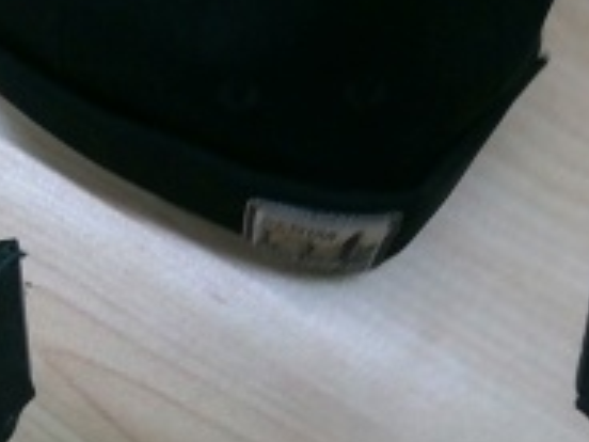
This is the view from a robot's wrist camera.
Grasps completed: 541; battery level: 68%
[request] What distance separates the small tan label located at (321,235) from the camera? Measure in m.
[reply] 0.153
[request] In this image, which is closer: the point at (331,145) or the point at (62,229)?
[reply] point at (331,145)
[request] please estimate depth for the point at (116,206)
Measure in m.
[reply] 0.176
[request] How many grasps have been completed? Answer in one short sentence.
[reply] 541 grasps have been completed.
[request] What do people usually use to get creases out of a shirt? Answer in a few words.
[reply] A hot iron
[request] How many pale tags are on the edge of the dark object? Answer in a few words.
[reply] Just one tag
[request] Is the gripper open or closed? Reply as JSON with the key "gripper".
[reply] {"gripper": "open"}
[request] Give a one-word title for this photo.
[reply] Label
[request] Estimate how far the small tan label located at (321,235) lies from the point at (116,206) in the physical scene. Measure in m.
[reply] 0.057
